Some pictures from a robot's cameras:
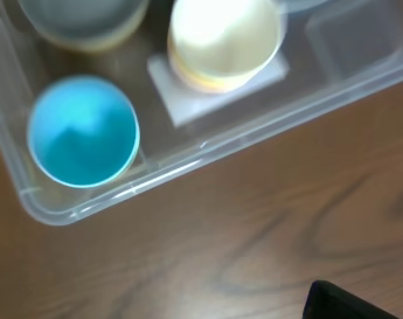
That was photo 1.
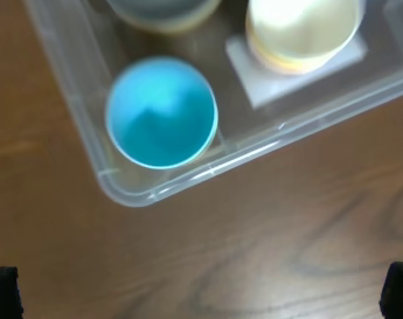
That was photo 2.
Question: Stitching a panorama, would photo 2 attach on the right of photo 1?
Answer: No

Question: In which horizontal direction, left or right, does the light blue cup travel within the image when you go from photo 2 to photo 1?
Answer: Left

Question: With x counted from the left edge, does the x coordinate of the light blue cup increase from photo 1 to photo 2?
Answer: Yes

